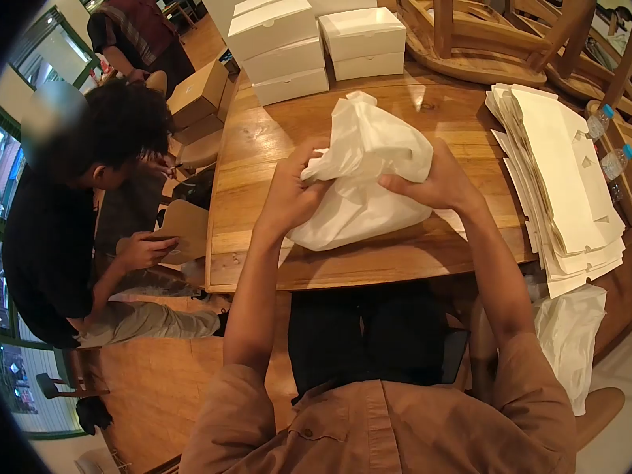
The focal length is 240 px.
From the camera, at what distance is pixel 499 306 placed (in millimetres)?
256

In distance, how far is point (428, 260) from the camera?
34.1cm

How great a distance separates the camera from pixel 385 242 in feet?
1.212

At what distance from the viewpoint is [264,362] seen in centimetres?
34.8

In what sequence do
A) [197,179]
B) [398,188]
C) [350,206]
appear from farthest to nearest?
[197,179] → [350,206] → [398,188]

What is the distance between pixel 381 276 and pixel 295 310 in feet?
1.088

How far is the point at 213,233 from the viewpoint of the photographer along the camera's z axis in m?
0.450

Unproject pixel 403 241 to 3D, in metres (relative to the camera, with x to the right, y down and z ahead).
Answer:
(0.137, 0.007, 0.367)

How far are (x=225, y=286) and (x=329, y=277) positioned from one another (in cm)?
19.2

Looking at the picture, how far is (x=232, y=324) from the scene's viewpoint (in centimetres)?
31.8

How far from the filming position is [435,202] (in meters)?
0.254

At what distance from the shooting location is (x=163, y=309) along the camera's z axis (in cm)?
77.0

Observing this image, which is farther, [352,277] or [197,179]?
[197,179]

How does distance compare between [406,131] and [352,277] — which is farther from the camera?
[352,277]

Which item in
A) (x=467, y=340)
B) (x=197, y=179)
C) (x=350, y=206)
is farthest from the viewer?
(x=197, y=179)

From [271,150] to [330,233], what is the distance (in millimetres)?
259

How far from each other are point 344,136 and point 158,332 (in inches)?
37.90

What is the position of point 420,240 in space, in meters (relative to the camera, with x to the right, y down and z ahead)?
(0.167, 0.007, 0.366)

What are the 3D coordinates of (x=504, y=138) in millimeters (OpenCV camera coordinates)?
(364, -194, 341)

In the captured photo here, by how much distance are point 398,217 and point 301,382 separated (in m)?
0.485

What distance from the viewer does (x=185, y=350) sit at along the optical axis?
47.70 inches

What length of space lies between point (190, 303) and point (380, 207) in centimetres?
132.0
